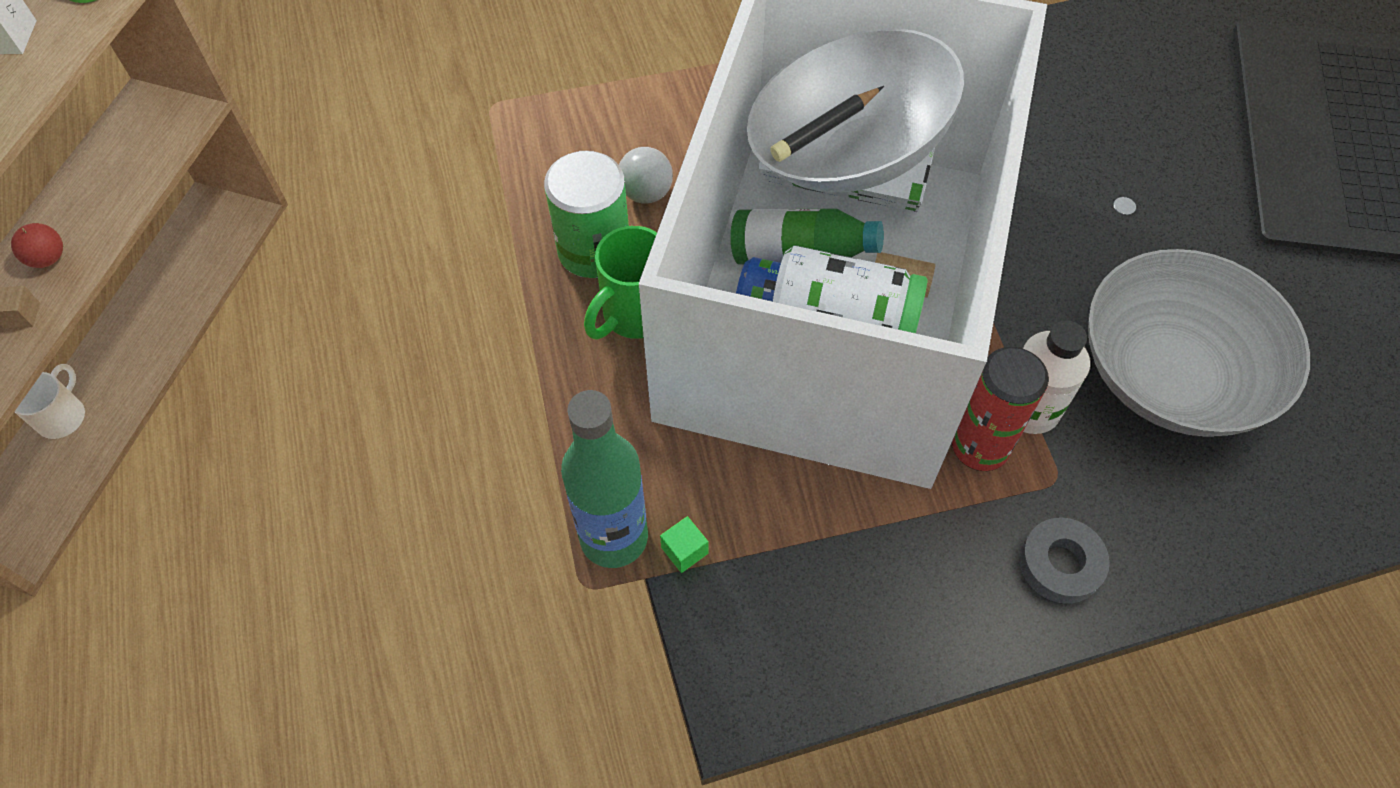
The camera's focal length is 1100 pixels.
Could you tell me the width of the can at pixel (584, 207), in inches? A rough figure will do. 3 inches
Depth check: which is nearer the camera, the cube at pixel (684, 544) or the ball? the cube
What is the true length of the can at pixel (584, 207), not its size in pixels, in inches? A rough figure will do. 5 inches
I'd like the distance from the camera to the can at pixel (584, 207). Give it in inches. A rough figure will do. 39 inches
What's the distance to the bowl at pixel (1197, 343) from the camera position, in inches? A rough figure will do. 41 inches
